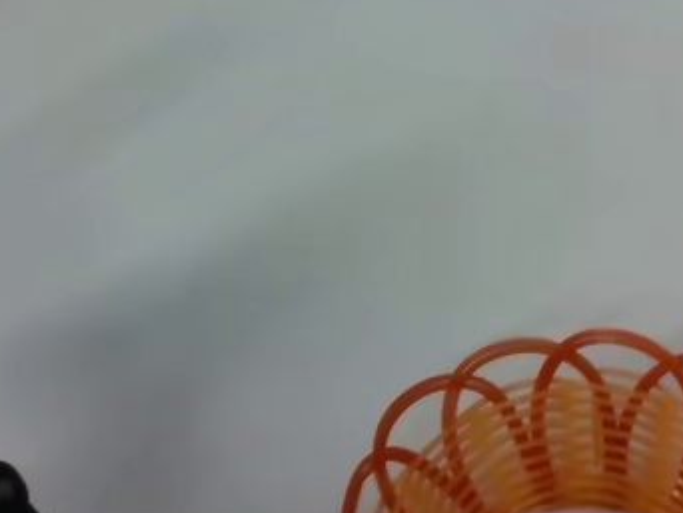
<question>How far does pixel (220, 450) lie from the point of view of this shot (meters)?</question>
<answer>~0.405m</answer>
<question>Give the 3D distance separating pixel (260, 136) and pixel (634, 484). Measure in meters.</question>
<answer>~0.238m</answer>
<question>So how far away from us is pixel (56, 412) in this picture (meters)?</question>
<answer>~0.443m</answer>
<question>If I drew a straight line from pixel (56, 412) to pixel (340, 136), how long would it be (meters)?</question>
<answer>~0.155m</answer>
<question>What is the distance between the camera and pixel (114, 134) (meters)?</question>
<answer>~0.546m</answer>
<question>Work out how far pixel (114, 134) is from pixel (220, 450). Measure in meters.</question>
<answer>~0.196m</answer>
